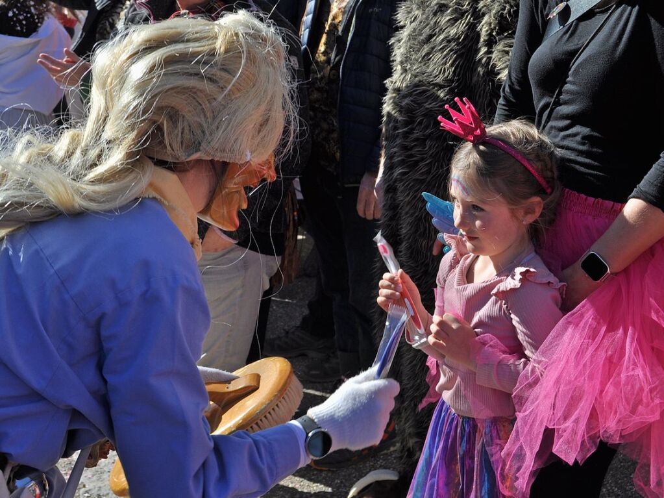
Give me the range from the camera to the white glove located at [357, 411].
1.57 metres.
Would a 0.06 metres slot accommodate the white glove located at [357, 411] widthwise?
No
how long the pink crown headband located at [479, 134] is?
Around 0.19 metres long.
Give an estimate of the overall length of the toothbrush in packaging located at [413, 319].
My estimate is 0.19 metres.
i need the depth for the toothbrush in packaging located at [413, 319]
Approximately 1.82 metres.
